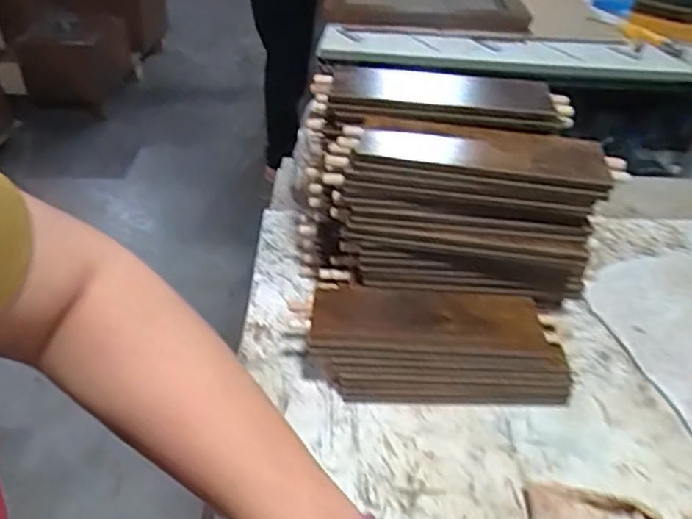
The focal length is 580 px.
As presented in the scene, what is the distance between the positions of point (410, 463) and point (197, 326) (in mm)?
209

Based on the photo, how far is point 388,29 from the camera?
4.690ft

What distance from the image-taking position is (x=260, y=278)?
604mm

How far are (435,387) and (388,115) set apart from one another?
224mm

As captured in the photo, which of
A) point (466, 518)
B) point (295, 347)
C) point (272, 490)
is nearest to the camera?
point (272, 490)

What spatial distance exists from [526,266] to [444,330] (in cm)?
8.2

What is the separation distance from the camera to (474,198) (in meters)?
0.434

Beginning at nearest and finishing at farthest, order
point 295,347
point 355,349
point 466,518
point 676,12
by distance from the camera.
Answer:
point 466,518, point 355,349, point 295,347, point 676,12

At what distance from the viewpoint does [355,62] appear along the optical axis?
52.24 inches

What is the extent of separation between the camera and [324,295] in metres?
0.491

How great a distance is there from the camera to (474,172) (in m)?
0.421

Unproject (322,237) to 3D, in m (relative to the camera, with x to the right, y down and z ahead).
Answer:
(-0.022, -0.021, 0.561)

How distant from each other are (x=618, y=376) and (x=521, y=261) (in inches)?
5.88

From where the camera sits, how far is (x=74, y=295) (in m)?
0.284

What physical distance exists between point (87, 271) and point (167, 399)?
7.3 cm

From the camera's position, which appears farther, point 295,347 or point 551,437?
point 295,347

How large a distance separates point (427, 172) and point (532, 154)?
0.077 meters

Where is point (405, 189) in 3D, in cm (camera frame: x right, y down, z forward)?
(4.5, -5.3, 43.9)

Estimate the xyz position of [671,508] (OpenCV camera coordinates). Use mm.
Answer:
(231, 176, 414)

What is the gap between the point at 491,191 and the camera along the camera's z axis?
0.427 metres

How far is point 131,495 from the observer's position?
54.74 inches

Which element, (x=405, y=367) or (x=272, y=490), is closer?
(x=272, y=490)

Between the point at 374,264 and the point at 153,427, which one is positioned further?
the point at 374,264
